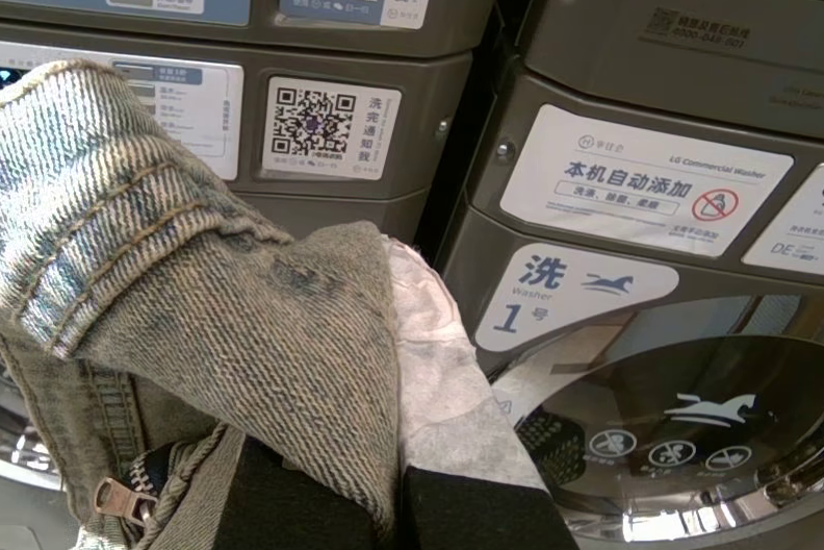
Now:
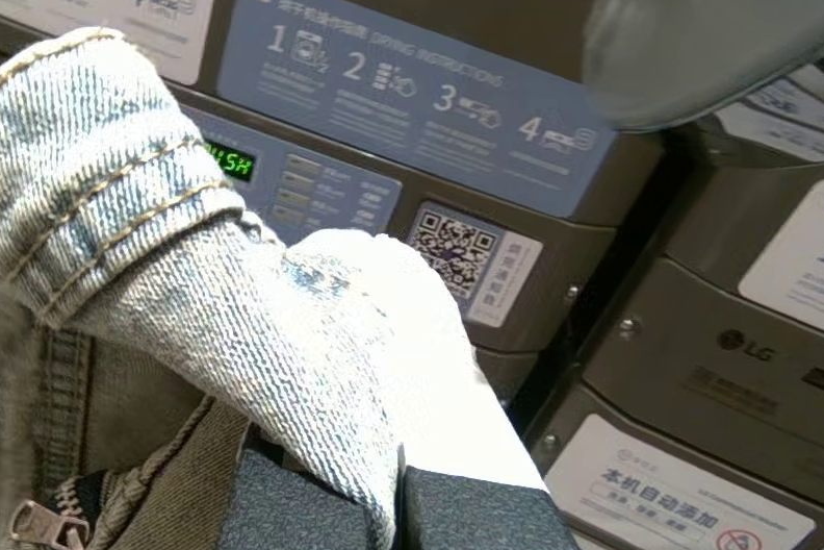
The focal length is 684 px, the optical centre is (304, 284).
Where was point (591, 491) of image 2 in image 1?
[556, 192]
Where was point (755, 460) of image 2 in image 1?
[728, 106]
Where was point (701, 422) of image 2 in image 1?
[665, 78]
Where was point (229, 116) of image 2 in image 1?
out of view
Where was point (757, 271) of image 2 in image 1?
out of view
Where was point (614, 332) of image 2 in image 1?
out of view
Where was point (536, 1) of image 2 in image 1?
out of view
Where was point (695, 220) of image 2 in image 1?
out of view
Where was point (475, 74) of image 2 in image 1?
out of view
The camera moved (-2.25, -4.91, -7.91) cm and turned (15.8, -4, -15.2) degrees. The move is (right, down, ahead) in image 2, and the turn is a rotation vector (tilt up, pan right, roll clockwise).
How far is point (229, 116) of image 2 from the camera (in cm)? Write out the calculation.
In image 1: out of view, so can't triangulate
Estimated depth ≈ 52.3 cm
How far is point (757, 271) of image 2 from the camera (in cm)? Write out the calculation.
In image 1: out of view, so can't triangulate
Estimated depth ≈ 47.7 cm
